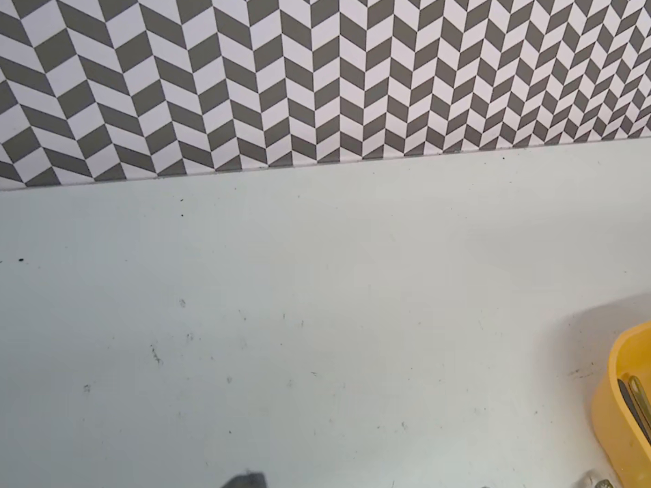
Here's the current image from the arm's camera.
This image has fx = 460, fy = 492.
How far would I have to move to get from the spot at pixel <348, 48> to the spot at pixel <384, 385> in a straight line? (in centimetres) Number only.

29.7

How far would I have to move to get from the spot at pixel <412, 260> to the spot at pixel <87, 82> in a straight line? (in centimetres) Number only.

30.9

How far would I have to move to get from the spot at pixel <186, 32> to the spot at pixel <214, 315> in a straight line? (in centimetres) Number only.

22.3

